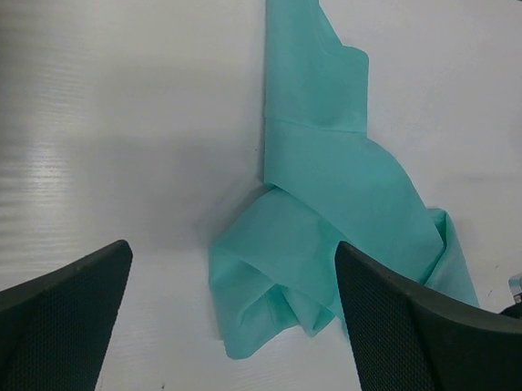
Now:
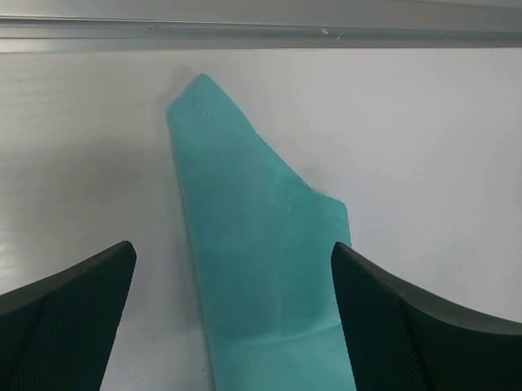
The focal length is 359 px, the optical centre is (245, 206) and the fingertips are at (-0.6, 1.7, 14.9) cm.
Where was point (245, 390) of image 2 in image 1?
[286, 155]
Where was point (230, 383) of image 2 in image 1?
[277, 149]
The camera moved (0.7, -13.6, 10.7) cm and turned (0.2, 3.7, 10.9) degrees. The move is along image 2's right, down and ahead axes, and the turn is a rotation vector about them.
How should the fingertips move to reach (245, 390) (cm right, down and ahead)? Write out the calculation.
Same point in image 1: (286, 155)
Lens distortion: small
Without the rotation = (286, 155) rotated by (-0.2, -3.7, -10.9) degrees = (253, 152)
Parallax in y = 152 - 390 = -238 px
Pixels from centre = 152 - 206 = -54 px
Depth = (focal length * move down - pixels from centre * move ahead) / parallax = (359 * (-13.6) - (-54) * 10.7) / (-238) = (-4882.4 - (-577.8)) / (-238) = -4304.6 / (-238) = 18.1 cm
Right of the camera = (x - centre x) * depth / focal length = (245 - 245) * 18.1 / 359 = 0.0 cm
Down from the camera = (y - centre y) * depth / focal length = (390 - 206) * 18.1 / 359 = 9.3 cm
From the fingertips = (right, down, depth) - fingertips = (0.0, 9.3, 18.1) - (-0.6, 1.7, 14.9) = (0.6, 7.6, 3.2) cm
Between the fingers? no
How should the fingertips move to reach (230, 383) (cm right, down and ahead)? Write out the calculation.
Same point in image 1: (277, 149)
Lens distortion: small
Without the rotation = (277, 149) rotated by (-0.2, -3.7, -10.9) degrees = (243, 148)
Parallax in y = 148 - 383 = -235 px
Pixels from centre = 148 - 206 = -58 px
Depth = (focal length * move down - pixels from centre * move ahead) / parallax = (359 * (-13.6) - (-58) * 10.7) / (-235) = (-4882.4 - (-620.6)) / (-235) = -4261.8 / (-235) = 18.1 cm
Right of the camera = (x - centre x) * depth / focal length = (230 - 245) * 18.1 / 359 = -0.8 cm
Down from the camera = (y - centre y) * depth / focal length = (383 - 206) * 18.1 / 359 = 8.9 cm
From the fingertips = (right, down, depth) - fingertips = (-0.8, 8.9, 18.1) - (-0.6, 1.7, 14.9) = (-0.2, 7.2, 3.2) cm
Between the fingers? no
